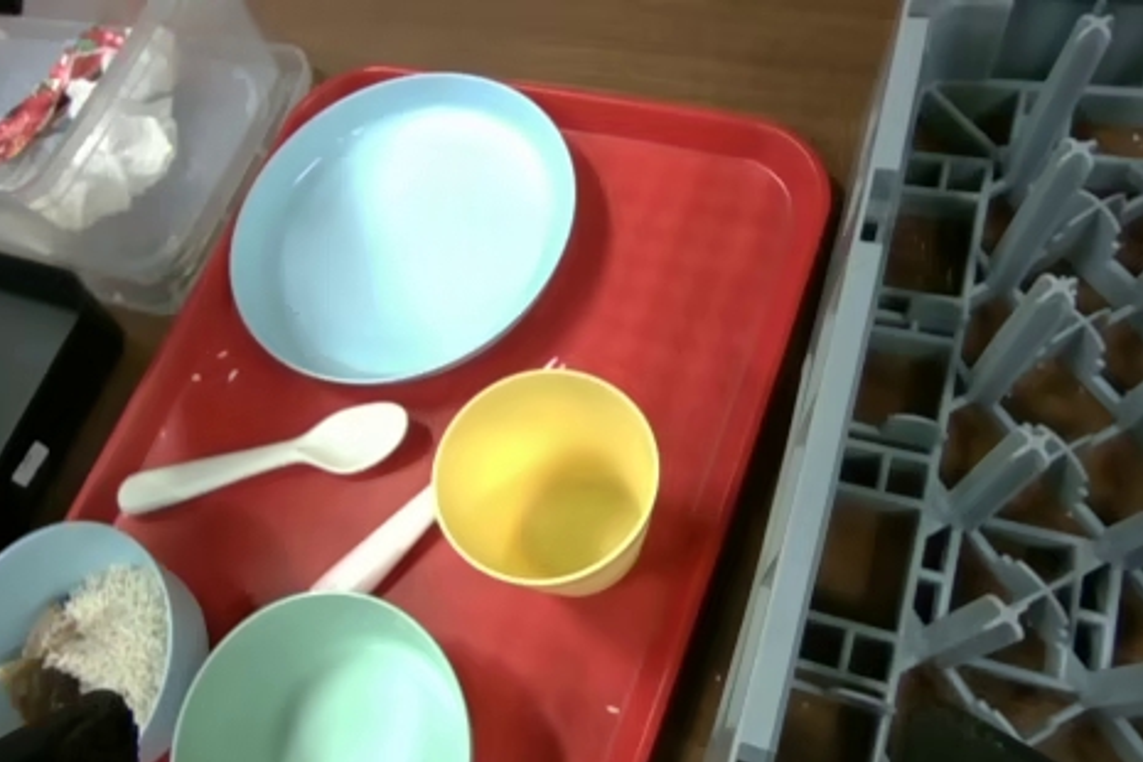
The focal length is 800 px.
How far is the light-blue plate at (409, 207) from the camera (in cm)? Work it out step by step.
Physical size ≈ 18.5 cm
Edges: (253, 336), (551, 123)
Size in the image = √((551 − 253)² + (336 − 123)²) = 366 px
Depth = focal length × physical size ÷ size in the image = 800 × 18.5 ÷ 366 = 40.4 cm
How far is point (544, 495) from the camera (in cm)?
33.7
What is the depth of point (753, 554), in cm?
32.4
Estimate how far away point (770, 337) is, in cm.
34.6
